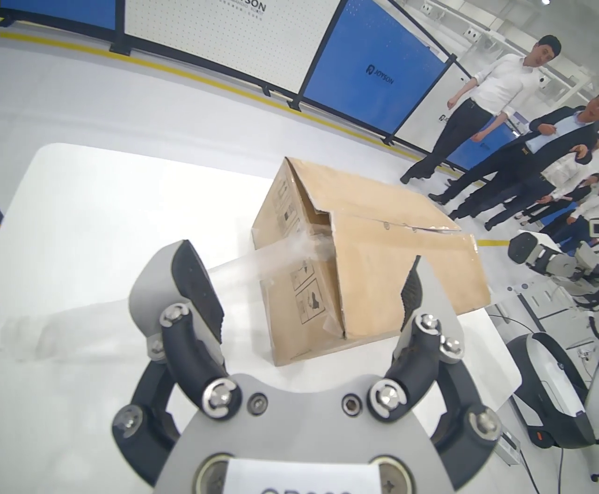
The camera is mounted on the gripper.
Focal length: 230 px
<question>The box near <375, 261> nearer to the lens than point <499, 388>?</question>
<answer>yes</answer>
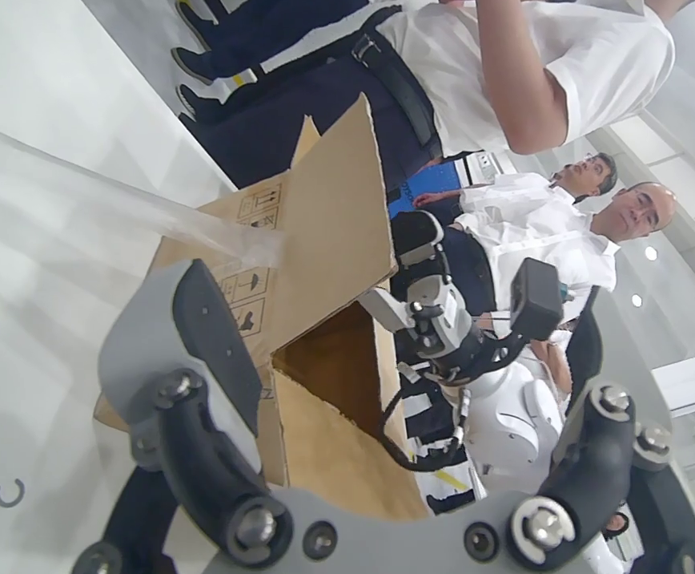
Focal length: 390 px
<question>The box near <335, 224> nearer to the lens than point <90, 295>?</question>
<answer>yes</answer>
